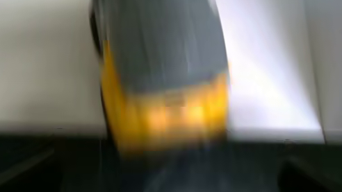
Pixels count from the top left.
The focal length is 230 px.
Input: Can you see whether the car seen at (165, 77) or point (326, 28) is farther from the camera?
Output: point (326, 28)
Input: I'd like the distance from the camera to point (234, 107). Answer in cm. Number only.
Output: 14.1
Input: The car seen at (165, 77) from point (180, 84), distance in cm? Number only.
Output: 0.6
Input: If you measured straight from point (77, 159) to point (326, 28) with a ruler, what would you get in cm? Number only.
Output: 17.8
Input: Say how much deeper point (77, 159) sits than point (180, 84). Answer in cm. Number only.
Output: 4.4
